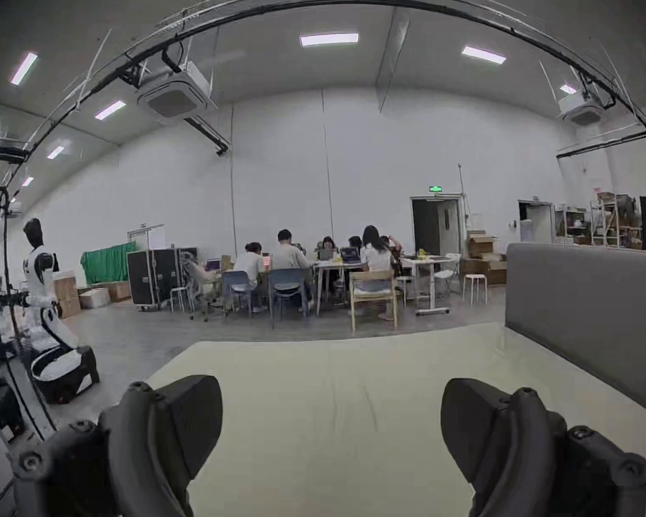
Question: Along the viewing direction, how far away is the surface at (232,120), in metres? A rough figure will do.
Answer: Maybe 6.05 m.

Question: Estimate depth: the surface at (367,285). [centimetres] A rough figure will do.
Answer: It's 296 cm away.

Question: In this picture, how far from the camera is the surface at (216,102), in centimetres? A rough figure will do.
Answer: Around 578 cm.

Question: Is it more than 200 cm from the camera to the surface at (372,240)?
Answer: yep

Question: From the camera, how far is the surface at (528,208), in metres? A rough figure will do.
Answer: Somewhere near 6.56 m.

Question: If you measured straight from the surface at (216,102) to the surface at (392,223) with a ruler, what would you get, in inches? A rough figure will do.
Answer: Just about 245 in.

